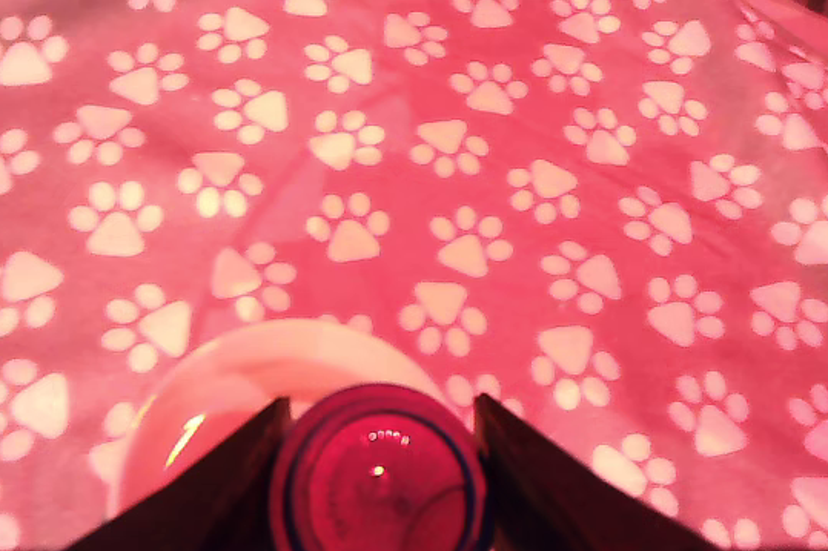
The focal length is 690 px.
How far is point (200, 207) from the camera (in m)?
0.271
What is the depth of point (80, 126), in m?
0.280
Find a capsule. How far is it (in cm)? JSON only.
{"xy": [378, 502], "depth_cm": 10.5}
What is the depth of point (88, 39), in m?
0.295
